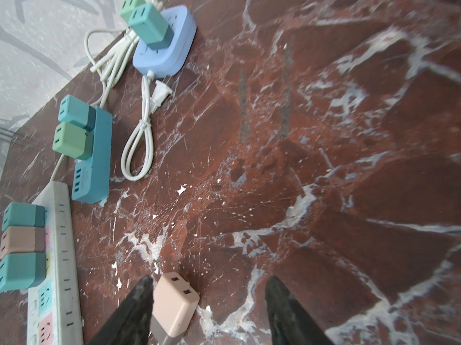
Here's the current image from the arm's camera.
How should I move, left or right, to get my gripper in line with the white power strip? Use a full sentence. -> Aligning the TCP with the white power strip requires a shift to the left.
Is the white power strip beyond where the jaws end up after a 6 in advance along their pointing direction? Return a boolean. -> False
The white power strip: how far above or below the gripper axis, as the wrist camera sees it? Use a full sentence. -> According to the wrist camera, the white power strip sits relative to the claw's center line at 7.0 in down.
